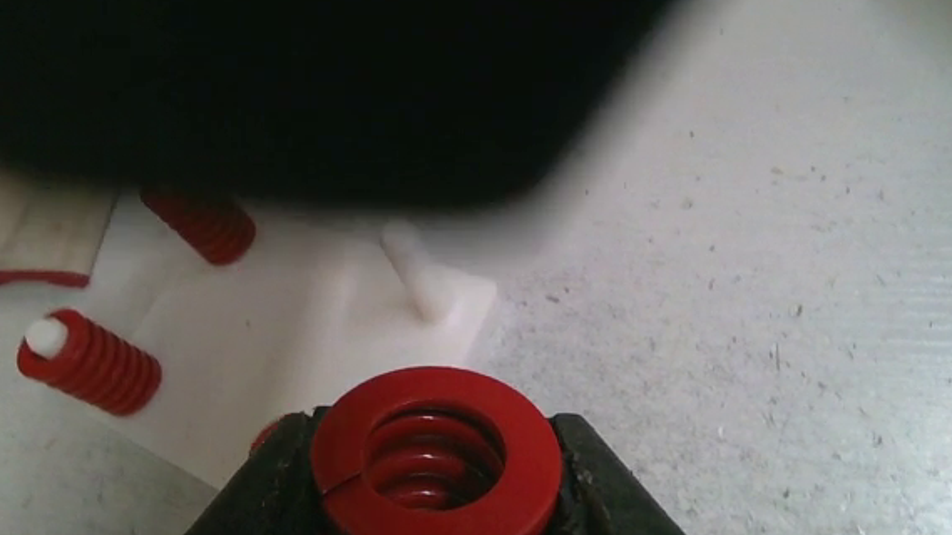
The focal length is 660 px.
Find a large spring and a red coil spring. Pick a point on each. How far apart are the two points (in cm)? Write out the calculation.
Large spring: pixel (437, 465), depth ≈ 9.0 cm
Red coil spring: pixel (102, 370), depth ≈ 26.2 cm
Gap across the image ≈ 13.8 cm
Depth gap = 26.2 − 9.0 = 17.2 cm
Distance = √(gap across the image² + depth gap²) = √(13.8² + 17.2²) = 22.1 cm
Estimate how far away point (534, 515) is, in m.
0.071
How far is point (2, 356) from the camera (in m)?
0.344
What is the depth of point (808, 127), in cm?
29.1
